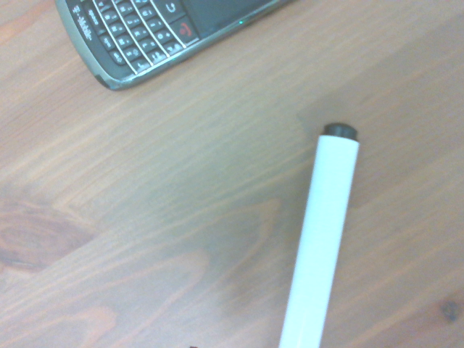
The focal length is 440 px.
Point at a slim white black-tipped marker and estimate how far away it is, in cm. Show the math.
Location: (337, 144)
Edges: (302, 233), (340, 241)
Size in pixels = √((340 - 302)² + (241 - 233)²) = 39 px
Physical size ≈ 1.7 cm
Depth = focal length × physical size / size in pixels = 440 × 1.7 / 39 = 19.2 cm
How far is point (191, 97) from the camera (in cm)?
21.1
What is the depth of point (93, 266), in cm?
21.2
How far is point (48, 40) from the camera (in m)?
0.215
